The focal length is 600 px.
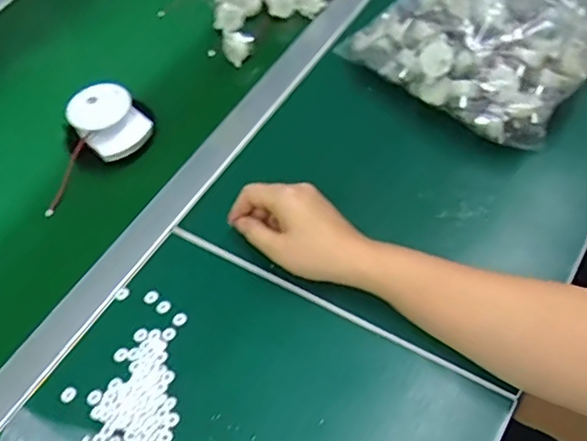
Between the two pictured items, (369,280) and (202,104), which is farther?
(202,104)

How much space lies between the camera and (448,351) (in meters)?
0.482

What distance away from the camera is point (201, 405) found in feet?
1.564

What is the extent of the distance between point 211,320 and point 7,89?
0.679 m

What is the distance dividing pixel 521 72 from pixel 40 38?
32.01 inches

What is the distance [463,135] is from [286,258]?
23.9cm

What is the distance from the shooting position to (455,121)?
2.046 ft

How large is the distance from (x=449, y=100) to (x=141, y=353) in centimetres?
38.1

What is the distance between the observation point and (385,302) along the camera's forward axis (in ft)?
1.659

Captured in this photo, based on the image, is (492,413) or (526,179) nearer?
(492,413)

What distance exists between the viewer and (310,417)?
0.468 metres

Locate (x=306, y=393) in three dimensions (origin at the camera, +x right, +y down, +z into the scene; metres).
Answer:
(0.010, 0.141, 0.479)

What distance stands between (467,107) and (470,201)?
95 millimetres

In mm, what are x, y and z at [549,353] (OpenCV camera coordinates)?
(186, 97, 429)

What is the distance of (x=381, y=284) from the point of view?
50.2cm

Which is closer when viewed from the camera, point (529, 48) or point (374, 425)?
point (374, 425)

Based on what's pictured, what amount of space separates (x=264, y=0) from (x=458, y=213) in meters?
0.381

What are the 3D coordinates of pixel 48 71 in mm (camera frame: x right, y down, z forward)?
(-422, -254, 1074)

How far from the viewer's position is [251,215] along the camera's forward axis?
0.554 metres

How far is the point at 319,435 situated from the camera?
45.9cm

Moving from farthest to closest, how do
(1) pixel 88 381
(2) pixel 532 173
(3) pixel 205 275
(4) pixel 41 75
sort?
(4) pixel 41 75, (2) pixel 532 173, (3) pixel 205 275, (1) pixel 88 381

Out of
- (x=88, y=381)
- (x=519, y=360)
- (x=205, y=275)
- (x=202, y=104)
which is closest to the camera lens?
(x=519, y=360)

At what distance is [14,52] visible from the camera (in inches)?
39.56
